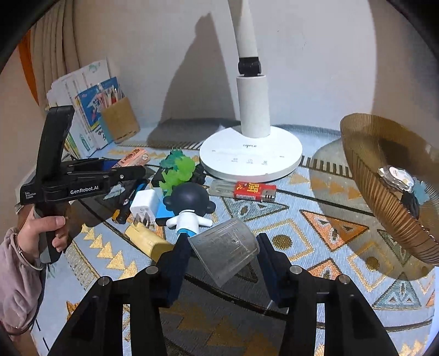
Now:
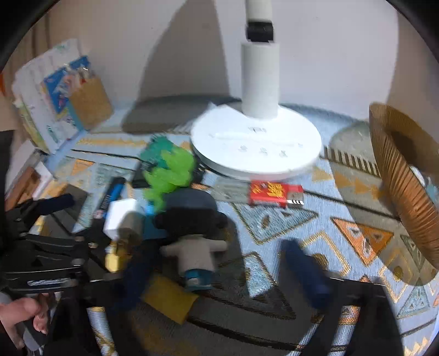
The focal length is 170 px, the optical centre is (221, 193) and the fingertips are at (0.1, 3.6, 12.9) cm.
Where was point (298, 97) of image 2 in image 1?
[291, 118]
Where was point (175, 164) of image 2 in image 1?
[183, 166]
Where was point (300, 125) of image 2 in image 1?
[286, 141]
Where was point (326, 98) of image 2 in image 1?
[315, 116]
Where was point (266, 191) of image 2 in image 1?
[246, 188]
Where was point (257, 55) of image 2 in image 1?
[248, 86]
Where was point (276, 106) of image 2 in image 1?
[268, 127]
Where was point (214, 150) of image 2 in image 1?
[214, 161]
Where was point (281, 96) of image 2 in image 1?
[273, 118]
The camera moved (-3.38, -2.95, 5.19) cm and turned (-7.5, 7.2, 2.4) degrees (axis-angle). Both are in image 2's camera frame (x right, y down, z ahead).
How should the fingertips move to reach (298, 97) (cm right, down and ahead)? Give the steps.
Same point in image 1: (291, 118)
Lens distortion: too large to triangulate
Depth by eye: about 22.1 cm
Right of the camera: about 12.5 cm
Down from the camera: about -15.6 cm
From the fingertips = (right, down, depth) - fingertips = (12.5, -15.6, 22.1) - (0.1, 3.6, 12.9) = (12.4, -19.2, 9.2) cm
Between the fingers? no
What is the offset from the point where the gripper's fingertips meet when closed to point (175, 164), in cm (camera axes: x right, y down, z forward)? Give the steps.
Same point in image 1: (183, 166)
Lens distortion: small
With the camera's turn undone = (183, 166) rotated by (7.5, -7.2, -2.4) degrees = (157, 143)
Disparity in y = 143 - 164 = -21 px
Pixels from centre = 143 - 193 = -50 px
Depth = (focal length * move down - pixels from centre * move ahead) / disparity = (170 * (-2.95) - (-50) * 5.19) / (-21) = (-501.5 - (-259.5)) / (-21) = -242 / (-21) = 11.5 cm
Right of the camera: about -3.2 cm
Down from the camera: about -2.1 cm
From the fingertips = (right, down, depth) - fingertips = (-3.2, -2.1, 11.5) - (0.1, 3.6, 12.9) = (-3.3, -5.7, -1.4) cm
Between the fingers? no
